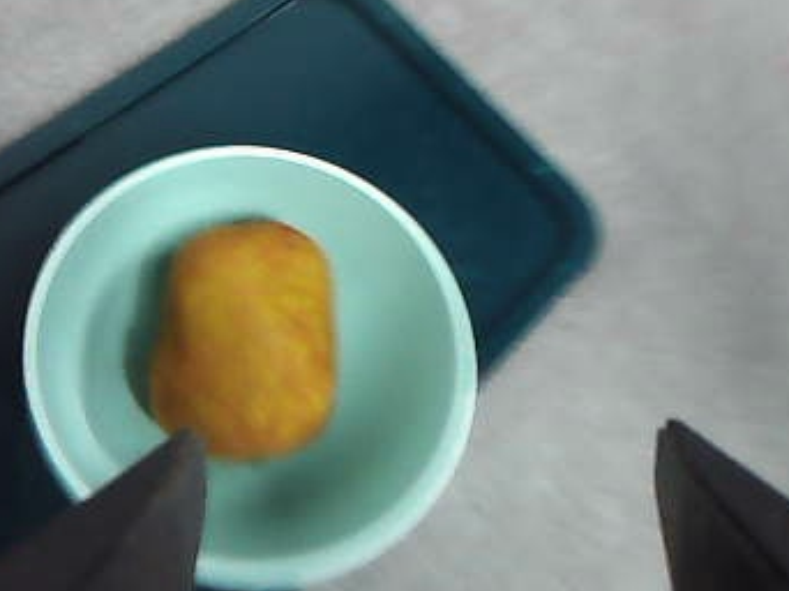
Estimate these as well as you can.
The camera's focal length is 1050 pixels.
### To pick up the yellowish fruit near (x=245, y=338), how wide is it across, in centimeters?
5.3 cm.

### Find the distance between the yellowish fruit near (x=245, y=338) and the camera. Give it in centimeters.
30.1 cm.

